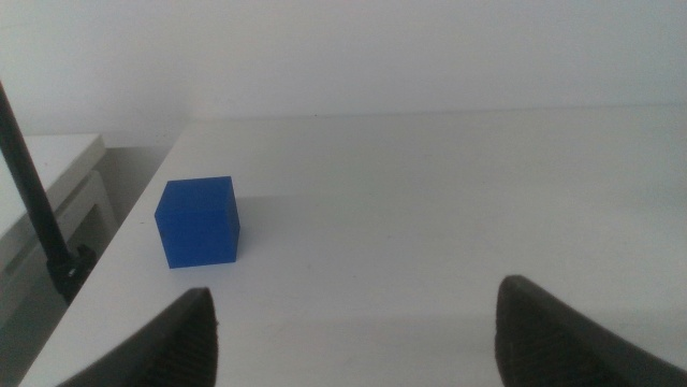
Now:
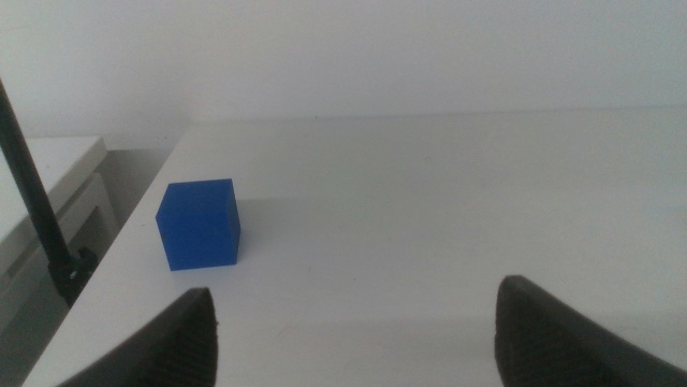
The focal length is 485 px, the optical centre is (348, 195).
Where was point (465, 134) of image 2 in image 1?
[465, 132]
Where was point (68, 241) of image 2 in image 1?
[66, 238]
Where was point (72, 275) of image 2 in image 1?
[71, 273]
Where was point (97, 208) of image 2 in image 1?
[95, 205]
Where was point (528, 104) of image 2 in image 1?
[528, 102]
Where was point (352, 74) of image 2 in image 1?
[352, 72]
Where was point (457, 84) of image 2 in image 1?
[457, 82]
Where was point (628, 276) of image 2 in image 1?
[629, 274]
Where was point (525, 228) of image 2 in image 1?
[525, 226]
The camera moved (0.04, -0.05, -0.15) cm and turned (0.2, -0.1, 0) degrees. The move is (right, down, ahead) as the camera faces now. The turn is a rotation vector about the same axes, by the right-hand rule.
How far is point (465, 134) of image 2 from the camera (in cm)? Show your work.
Match in image 1: (465, 132)
Lens distortion: small
With the camera's turn undone = (465, 132) rotated by (-0.2, 0.1, 0) degrees = (466, 134)
Disparity in x = 466 - 465 = 1 px, too small to triangulate
Depth: about 57.9 cm
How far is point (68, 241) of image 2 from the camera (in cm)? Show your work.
Match in image 1: (66, 238)
Lens distortion: small
With the camera's turn undone = (66, 238) rotated by (-0.2, 0.1, 0) degrees = (67, 240)
Disparity in x = 67 - 68 = -1 px, too small to triangulate
Depth: about 54.0 cm
